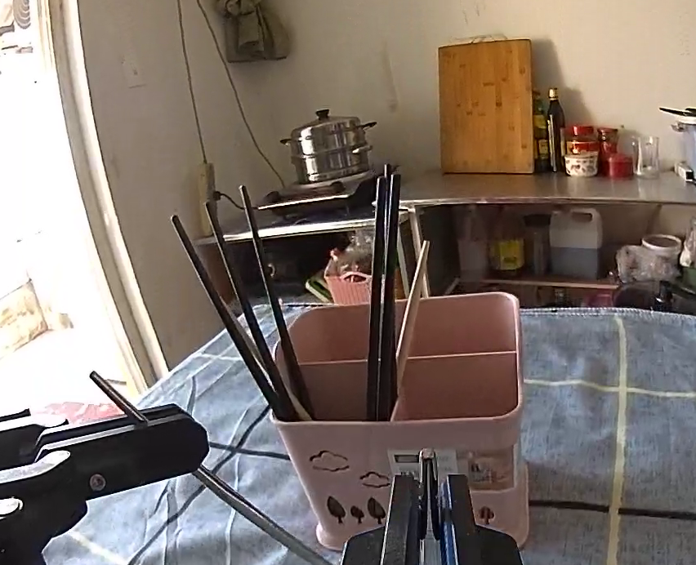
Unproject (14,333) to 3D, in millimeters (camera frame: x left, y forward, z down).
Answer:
(2673, 3346, 271)

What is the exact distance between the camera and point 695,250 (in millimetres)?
1183

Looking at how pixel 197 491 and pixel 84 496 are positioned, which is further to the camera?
pixel 197 491

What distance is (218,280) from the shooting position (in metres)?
1.66

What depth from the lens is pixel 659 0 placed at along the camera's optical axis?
3.673 feet

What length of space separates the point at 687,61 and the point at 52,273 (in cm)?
374.5

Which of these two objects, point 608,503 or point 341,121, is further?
point 341,121

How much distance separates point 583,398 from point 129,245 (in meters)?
1.33

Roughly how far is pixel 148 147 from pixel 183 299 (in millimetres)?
493

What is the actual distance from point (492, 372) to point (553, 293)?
136.3 cm

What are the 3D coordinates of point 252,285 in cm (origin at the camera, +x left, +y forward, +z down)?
(32.7, 169.8, 0.4)

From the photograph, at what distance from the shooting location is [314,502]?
30.1 centimetres

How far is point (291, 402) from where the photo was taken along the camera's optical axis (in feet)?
0.98

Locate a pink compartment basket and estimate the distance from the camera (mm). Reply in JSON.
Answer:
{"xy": [327, 482], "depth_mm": 289}

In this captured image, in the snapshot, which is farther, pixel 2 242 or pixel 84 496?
pixel 2 242

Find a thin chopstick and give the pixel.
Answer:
(256, 512)

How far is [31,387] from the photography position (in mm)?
2605

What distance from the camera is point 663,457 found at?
0.29m

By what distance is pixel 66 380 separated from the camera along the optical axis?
254.3cm
